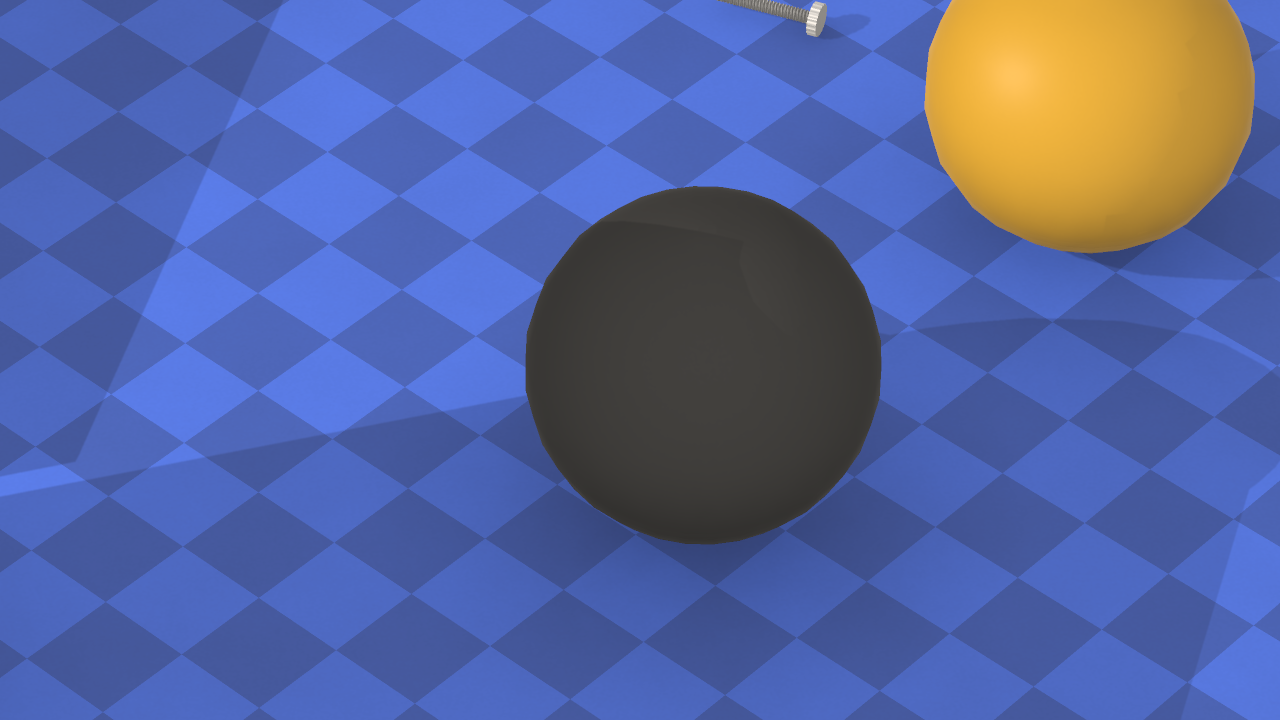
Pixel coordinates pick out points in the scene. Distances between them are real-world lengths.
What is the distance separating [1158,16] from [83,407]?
222mm

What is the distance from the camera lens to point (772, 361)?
1006 millimetres

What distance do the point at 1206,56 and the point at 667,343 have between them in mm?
141

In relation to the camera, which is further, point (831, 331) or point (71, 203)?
point (71, 203)

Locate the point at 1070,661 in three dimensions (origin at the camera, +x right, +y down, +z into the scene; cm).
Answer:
(8.0, 5.6, 102.8)

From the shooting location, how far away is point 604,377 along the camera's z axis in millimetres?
1009

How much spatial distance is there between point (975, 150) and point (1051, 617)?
0.10 m

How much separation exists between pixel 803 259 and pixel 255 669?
126 mm

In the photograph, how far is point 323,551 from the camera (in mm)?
1046

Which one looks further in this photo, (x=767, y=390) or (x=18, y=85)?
(x=18, y=85)

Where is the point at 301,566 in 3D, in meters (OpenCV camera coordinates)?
(-0.064, 0.039, 1.043)

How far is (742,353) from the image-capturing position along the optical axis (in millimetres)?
1004

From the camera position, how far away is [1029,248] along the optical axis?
1.11m

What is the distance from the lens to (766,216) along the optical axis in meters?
1.02

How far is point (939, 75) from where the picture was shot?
3.582 feet

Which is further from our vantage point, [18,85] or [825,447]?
[18,85]

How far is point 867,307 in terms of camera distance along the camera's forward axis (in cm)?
102.9
